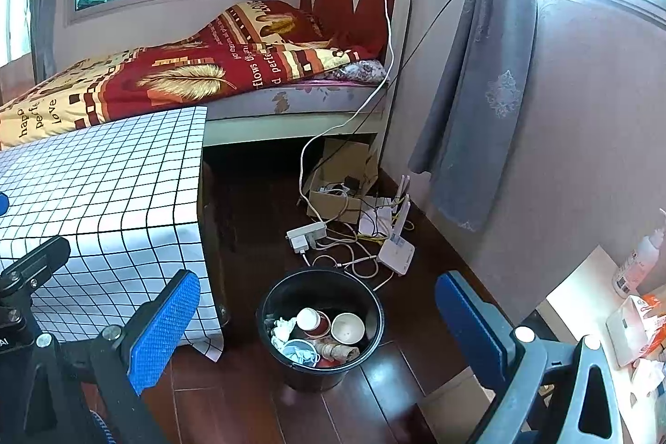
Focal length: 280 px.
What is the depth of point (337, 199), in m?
1.042
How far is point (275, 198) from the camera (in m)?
1.185
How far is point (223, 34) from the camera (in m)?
1.542
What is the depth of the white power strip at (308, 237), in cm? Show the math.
Actual size ≈ 12.9 cm
Edges: (290, 243), (325, 232)
Size in pixels = √((325 − 290)² + (243 − 232)²) = 37 px
Depth = focal length × actual size / size in pixels = 280 × 12.9 / 37 = 97.6 cm
